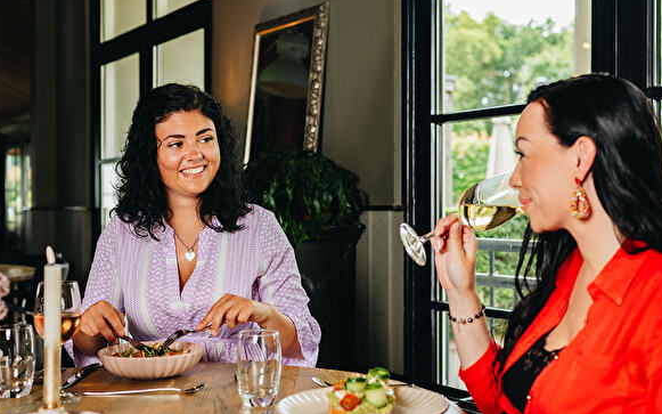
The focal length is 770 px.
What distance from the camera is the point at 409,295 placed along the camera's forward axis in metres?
3.51

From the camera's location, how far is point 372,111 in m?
3.71

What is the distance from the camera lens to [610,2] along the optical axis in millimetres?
2608

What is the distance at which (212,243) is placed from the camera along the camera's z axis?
2.23 m

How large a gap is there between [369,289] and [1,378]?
2.30m

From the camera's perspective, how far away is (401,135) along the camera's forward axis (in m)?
3.55

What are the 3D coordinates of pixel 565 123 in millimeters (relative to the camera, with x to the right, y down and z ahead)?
(411, -146, 1327)

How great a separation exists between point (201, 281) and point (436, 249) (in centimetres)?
76

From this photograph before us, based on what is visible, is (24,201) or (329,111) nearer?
(329,111)

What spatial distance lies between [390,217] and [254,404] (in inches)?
86.5

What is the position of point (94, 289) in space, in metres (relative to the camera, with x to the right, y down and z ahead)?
(-0.67, 0.23, 2.22)

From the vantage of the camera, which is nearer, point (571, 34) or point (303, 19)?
point (571, 34)

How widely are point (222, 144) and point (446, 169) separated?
53.4 inches

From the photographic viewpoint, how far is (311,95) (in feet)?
13.4

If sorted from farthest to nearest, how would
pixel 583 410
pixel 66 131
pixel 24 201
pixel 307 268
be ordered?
pixel 24 201, pixel 66 131, pixel 307 268, pixel 583 410

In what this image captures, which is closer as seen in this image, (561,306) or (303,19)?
(561,306)

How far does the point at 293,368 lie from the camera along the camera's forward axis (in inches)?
70.3

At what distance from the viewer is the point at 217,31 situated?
5119mm

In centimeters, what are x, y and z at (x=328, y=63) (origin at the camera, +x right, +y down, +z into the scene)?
(-1, -74, 400)

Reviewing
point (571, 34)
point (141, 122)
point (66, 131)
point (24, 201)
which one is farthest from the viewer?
point (24, 201)

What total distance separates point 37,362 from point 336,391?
820mm

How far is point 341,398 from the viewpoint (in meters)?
1.31

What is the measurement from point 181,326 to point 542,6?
192 cm
